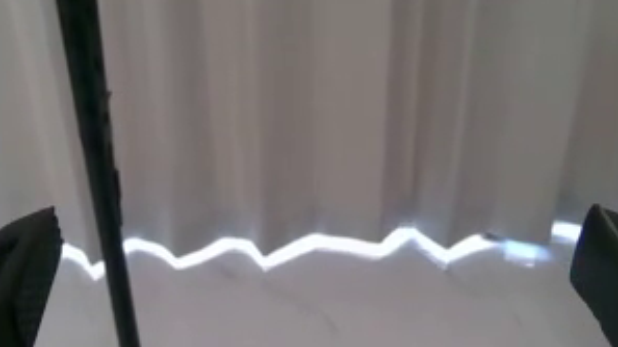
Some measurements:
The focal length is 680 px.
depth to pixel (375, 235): 4.8ft
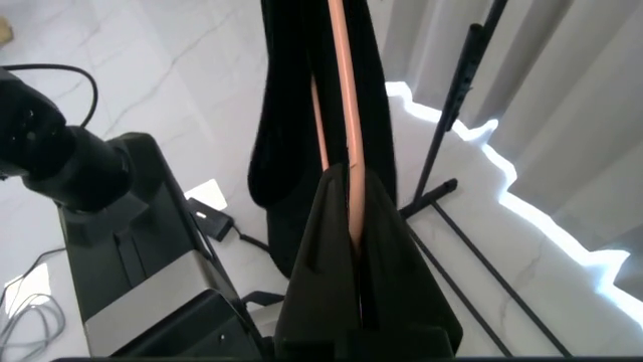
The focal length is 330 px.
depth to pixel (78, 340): 3.3ft
